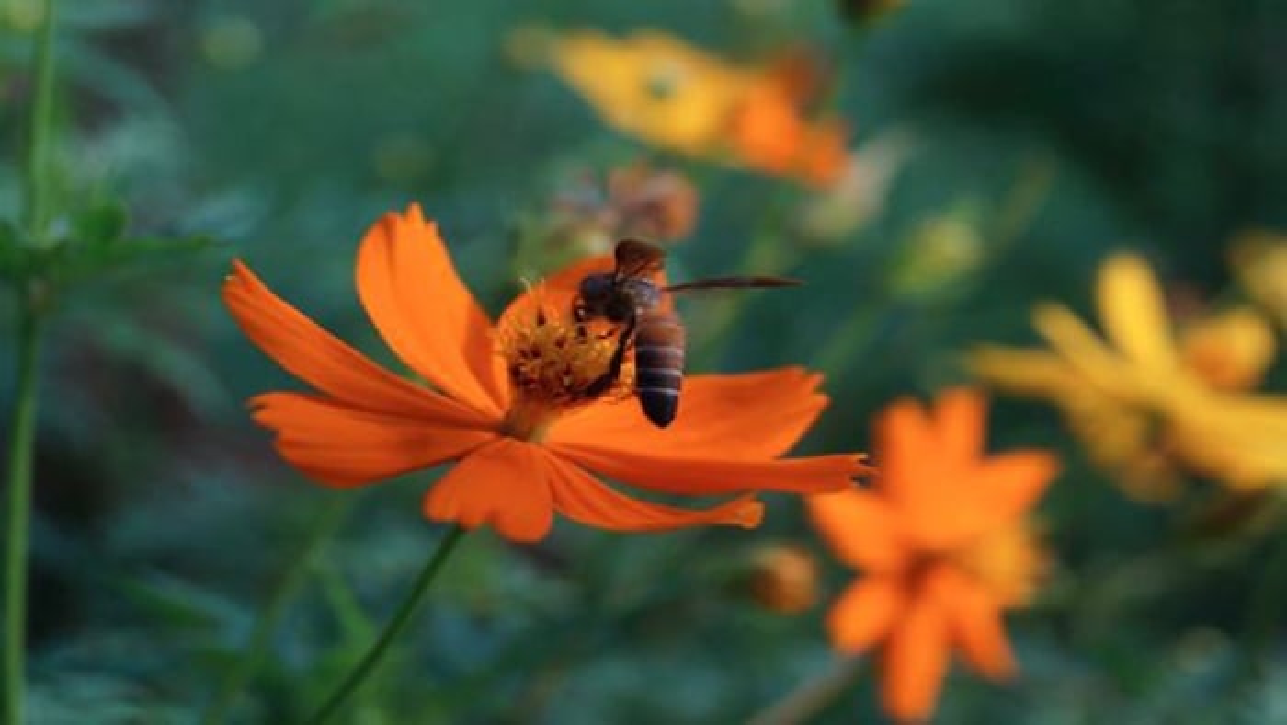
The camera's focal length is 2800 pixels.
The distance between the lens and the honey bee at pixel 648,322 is 8.6 inches.
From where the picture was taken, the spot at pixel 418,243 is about 8.6 inches away.
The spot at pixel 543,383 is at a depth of 8.8 inches.
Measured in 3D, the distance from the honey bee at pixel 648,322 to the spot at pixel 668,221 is 1.7 inches.
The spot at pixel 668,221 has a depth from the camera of 10.3 inches.
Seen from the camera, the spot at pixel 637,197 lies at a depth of 10.3 inches.
